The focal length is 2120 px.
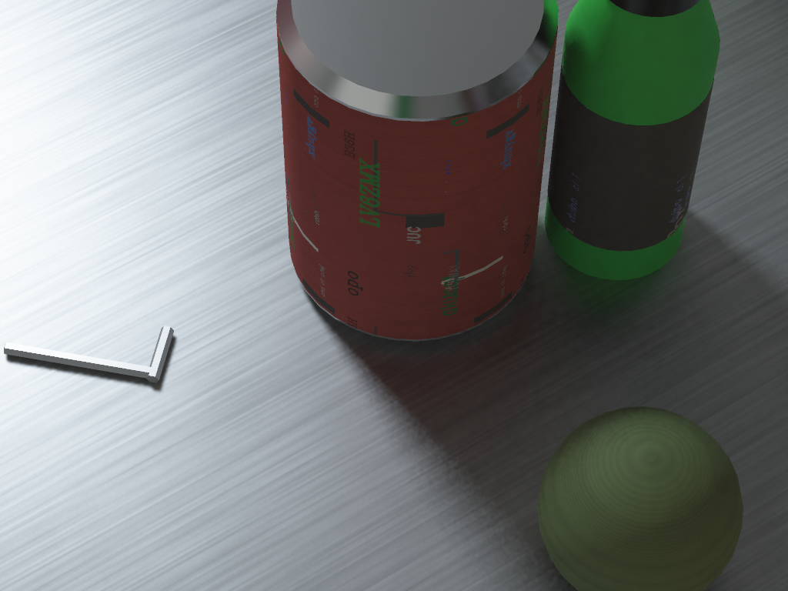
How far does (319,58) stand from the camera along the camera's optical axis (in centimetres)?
54.3

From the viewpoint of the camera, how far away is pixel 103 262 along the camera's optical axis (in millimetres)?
641

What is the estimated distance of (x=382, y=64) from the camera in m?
0.541

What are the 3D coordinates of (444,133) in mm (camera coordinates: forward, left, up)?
(542, -13, 41)

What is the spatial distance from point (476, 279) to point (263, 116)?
109mm

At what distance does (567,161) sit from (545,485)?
0.334 ft

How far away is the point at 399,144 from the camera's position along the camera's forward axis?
1.789 ft

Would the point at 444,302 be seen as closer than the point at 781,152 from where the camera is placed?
Yes

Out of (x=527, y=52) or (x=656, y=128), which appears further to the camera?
(x=656, y=128)

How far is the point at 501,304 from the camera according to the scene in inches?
24.56

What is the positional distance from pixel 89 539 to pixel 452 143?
5.96 inches

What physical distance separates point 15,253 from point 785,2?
0.265m

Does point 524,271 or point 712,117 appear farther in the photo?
point 712,117

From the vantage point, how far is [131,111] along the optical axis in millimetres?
674

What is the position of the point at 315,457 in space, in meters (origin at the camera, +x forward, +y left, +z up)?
(0.603, 0.022, -0.046)

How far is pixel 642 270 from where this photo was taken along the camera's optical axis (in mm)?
636

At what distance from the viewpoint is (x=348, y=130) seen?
0.547 meters
